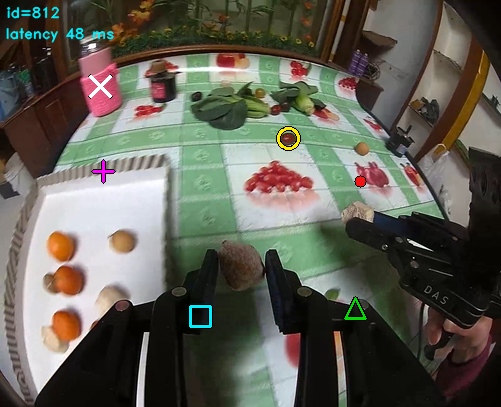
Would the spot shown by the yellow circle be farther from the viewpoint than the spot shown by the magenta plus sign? yes
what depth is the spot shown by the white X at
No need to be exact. ~0.25 metres
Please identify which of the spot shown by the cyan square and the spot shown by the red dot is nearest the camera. the spot shown by the cyan square
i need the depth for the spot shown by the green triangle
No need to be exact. ~0.06 metres
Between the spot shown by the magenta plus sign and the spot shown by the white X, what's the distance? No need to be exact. ~0.23 metres
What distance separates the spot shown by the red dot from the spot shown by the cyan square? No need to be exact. ~0.30 metres
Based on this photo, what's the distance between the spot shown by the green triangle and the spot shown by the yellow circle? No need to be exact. ~0.26 metres
